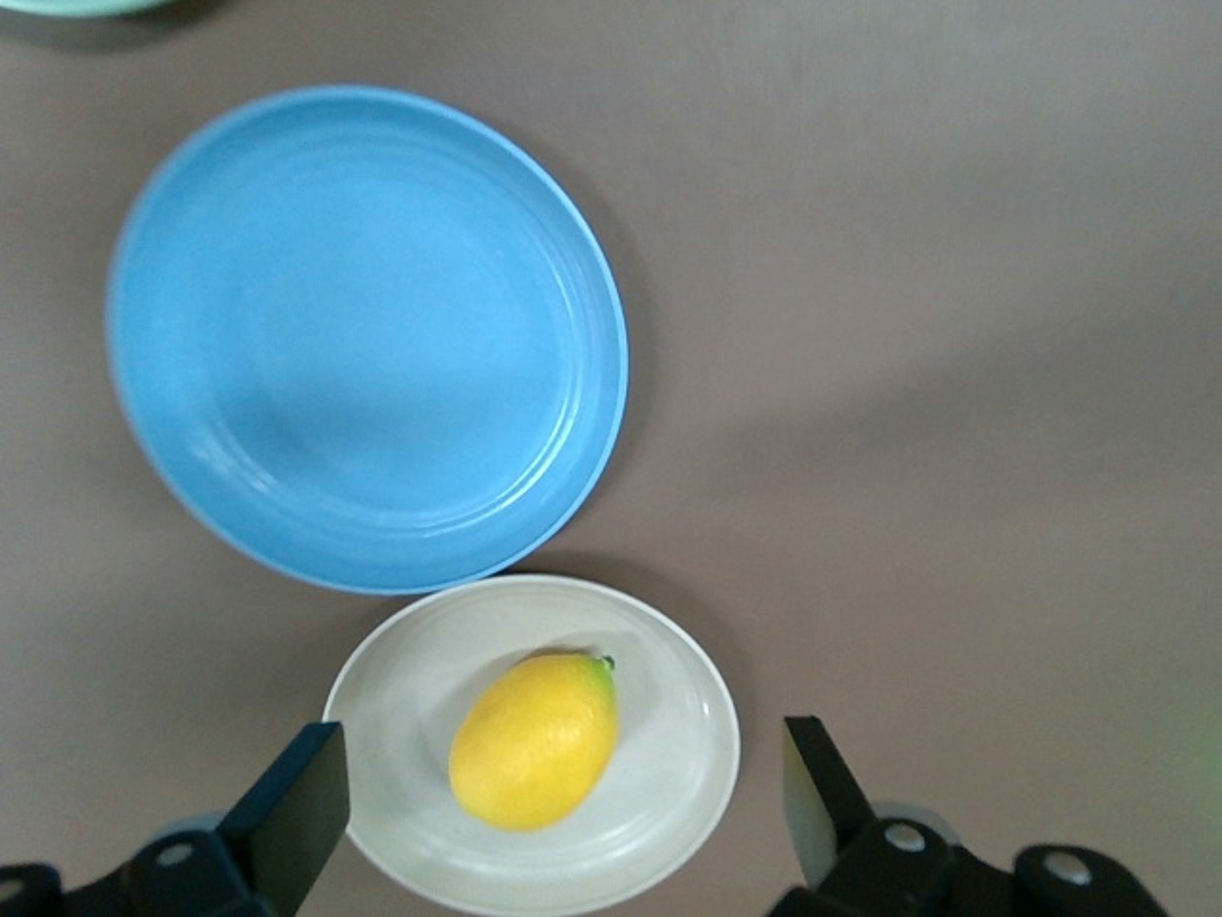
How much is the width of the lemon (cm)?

6.1

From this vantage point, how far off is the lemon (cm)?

29.6

